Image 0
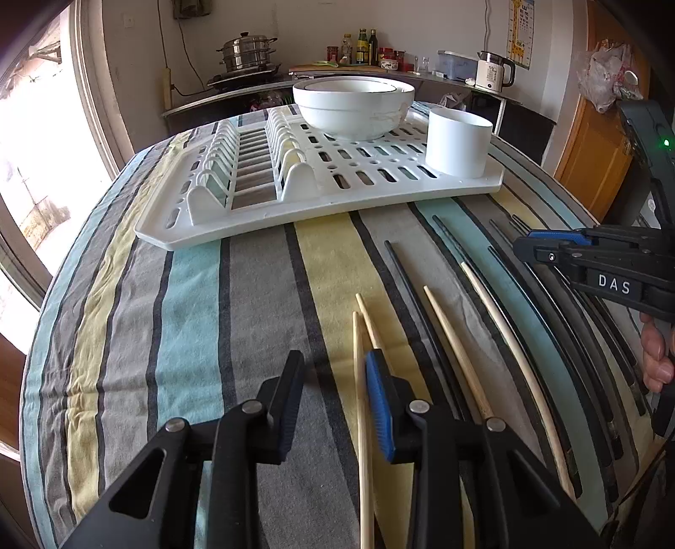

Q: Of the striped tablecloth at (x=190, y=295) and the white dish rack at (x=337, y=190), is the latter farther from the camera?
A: yep
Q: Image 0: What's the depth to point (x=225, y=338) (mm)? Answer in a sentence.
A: The depth of point (x=225, y=338) is 137 millimeters.
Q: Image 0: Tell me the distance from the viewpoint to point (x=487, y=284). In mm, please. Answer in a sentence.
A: Point (x=487, y=284) lies at roughly 152 millimeters from the camera.
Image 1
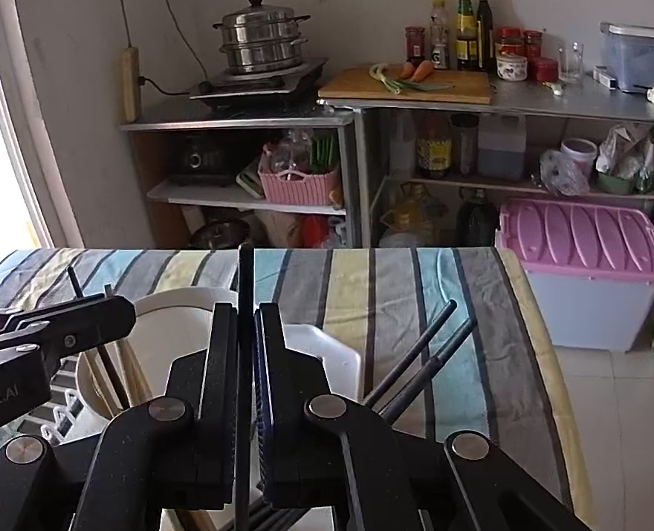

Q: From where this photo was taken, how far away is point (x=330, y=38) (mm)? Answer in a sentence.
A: Looking through the camera, point (x=330, y=38) is about 1409 millimeters away.
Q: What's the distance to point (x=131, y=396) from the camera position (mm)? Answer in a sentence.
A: From where the picture was taken, point (x=131, y=396) is about 224 millimeters away.
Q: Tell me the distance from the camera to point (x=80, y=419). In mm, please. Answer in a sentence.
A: The z-distance from the camera to point (x=80, y=419) is 340 millimeters.
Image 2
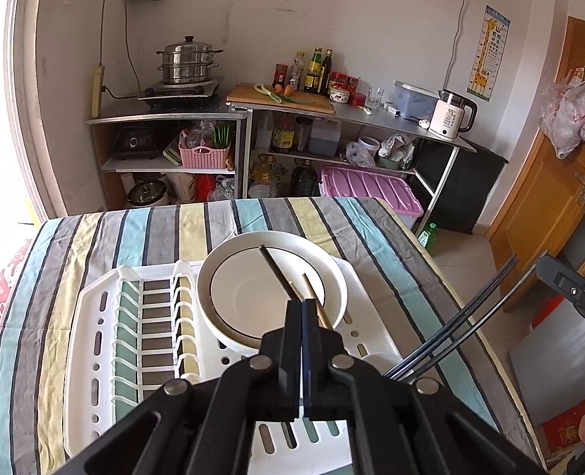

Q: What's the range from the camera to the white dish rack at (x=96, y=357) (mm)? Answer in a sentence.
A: The z-distance from the camera to the white dish rack at (x=96, y=357) is 232 millimeters.
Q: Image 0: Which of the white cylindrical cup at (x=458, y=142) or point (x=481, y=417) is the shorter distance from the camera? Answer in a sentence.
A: Comparing how far the white cylindrical cup at (x=458, y=142) and point (x=481, y=417) are from the camera, the nearer is point (x=481, y=417).
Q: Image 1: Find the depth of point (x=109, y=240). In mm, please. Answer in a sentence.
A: Seen from the camera, point (x=109, y=240) lies at a depth of 1335 millimeters.
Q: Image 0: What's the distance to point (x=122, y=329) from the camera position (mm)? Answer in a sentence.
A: The depth at point (x=122, y=329) is 139 millimeters.
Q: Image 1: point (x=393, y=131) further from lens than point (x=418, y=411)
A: yep
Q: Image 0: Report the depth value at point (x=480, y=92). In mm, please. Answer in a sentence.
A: Point (x=480, y=92) is at a depth of 852 millimeters.
